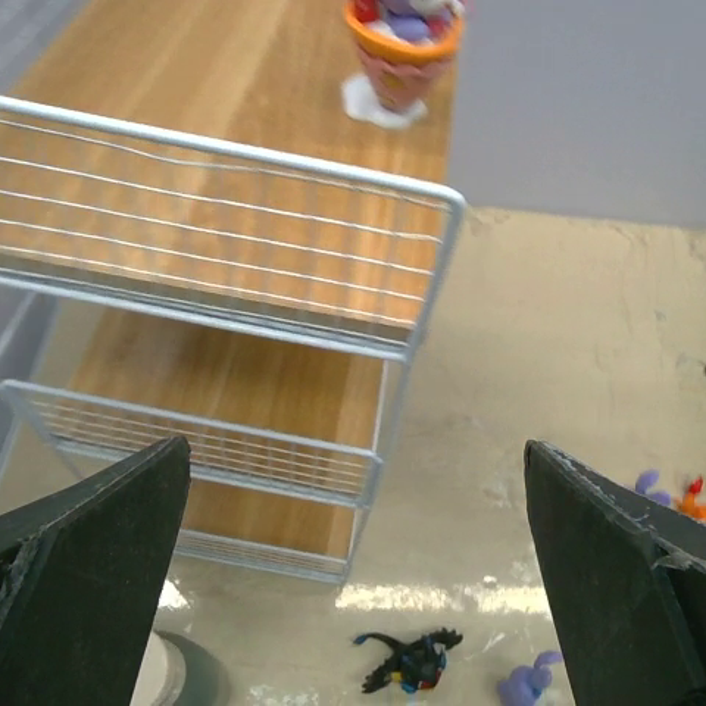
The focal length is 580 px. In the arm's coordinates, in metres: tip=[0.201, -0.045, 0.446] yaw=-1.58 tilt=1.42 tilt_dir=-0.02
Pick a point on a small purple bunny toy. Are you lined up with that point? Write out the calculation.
Small purple bunny toy: at (534, 684)
Where the gripper would land if lowered straight down: (309, 646)
Offset right in the image ≈ 0.187 m
Offset up in the image ≈ -0.032 m
Image right, in the arm's axes = (cos(yaw), sin(yaw)) = (cos(-1.58), sin(-1.58)) = (-0.009, -1.000)
Image up, in the arm's axes = (-sin(yaw), cos(yaw)) = (1.000, -0.009)
Move = offset right × image right + offset up × image up = 0.187 × (-0.009, -1.000) + (-0.032) × (1.000, -0.009) = (-0.034, -0.187) m
Goal = tip + move = (0.201, -0.045) + (-0.034, -0.187) = (0.167, -0.232) m
Distance to move = √((-0.034)² + (-0.187)²) = 0.190 m
Lined up (within 0.02 m)? 0.190 ≥ 0.02, so no
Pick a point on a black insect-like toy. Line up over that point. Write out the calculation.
Black insect-like toy: at (416, 662)
Where the gripper would land if lowered straight down: (309, 646)
Offset right in the image ≈ 0.087 m
Offset up in the image ≈ -0.016 m
Image right, in the arm's axes = (cos(yaw), sin(yaw)) = (cos(-1.58), sin(-1.58)) = (-0.009, -1.000)
Image up, in the arm's axes = (-sin(yaw), cos(yaw)) = (1.000, -0.009)
Move = offset right × image right + offset up × image up = 0.087 × (-0.009, -1.000) + (-0.016) × (1.000, -0.009) = (-0.017, -0.087) m
Goal = tip + move = (0.201, -0.045) + (-0.017, -0.087) = (0.184, -0.132) m
Distance to move = √((-0.017)² + (-0.087)²) = 0.089 m
Lined up already (within 0.02 m)? 0.089 ≥ 0.02, so no
